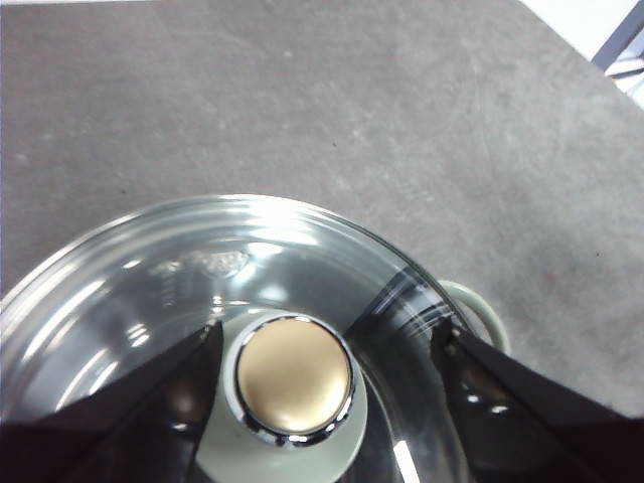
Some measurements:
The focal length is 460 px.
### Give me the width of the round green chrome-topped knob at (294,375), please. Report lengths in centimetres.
About 4cm across.

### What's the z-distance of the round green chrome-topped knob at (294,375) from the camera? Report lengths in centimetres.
Roughly 15cm.

